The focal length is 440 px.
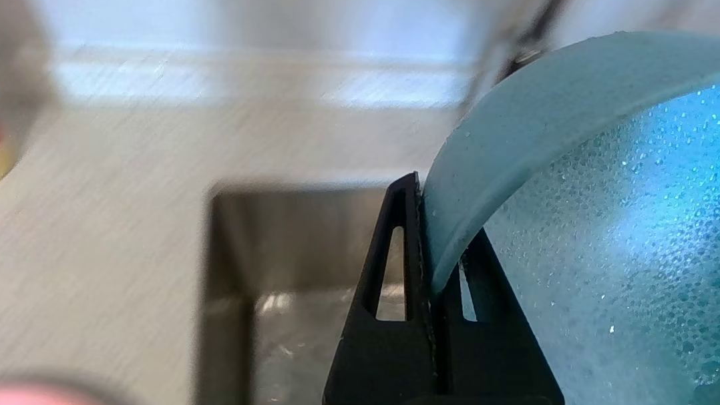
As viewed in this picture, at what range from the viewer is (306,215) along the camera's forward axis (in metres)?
0.411

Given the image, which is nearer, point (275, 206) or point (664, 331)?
point (664, 331)

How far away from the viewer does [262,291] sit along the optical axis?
506 mm

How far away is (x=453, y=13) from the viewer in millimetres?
388

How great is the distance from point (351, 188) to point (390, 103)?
0.100m

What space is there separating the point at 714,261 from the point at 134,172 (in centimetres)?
37.3

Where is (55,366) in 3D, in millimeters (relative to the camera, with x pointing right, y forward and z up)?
(-181, 263, -98)

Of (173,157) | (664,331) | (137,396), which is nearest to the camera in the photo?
(664,331)

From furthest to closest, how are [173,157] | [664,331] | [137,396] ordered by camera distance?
[173,157] > [137,396] > [664,331]

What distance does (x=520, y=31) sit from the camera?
342 millimetres

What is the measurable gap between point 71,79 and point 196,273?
220 millimetres

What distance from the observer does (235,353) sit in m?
0.377

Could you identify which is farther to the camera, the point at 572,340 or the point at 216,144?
the point at 216,144

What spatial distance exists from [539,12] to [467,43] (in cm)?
8.7

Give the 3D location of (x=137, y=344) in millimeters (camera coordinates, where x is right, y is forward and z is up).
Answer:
(-139, 276, -90)

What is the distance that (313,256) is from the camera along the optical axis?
46.7cm

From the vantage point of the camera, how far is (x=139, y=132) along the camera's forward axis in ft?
1.236

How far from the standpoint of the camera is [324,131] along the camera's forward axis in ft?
1.303

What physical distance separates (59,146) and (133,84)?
0.263ft

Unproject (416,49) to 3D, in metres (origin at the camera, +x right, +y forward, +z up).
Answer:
(0.054, 0.411, 0.145)

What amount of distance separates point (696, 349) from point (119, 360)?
0.299 meters

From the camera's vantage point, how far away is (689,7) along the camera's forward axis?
1.334 ft
